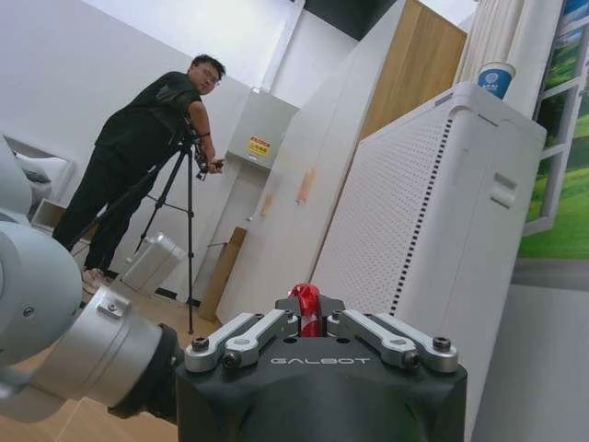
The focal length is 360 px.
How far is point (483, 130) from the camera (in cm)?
86.0
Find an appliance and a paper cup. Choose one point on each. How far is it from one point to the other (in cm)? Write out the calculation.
Appliance: at (433, 203), depth ≈ 81.5 cm
Paper cup: at (496, 79), depth ≈ 92.1 cm
Difference in the image plane ≈ 38.9 cm
Depth difference = 92.1 - 81.5 = 10.6 cm
Distance = sqrt(difference in the image plane^2 + depth difference^2) = sqrt(38.9^2 + 10.6^2) = 40.3 cm
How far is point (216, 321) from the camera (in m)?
2.680
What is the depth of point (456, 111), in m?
0.862
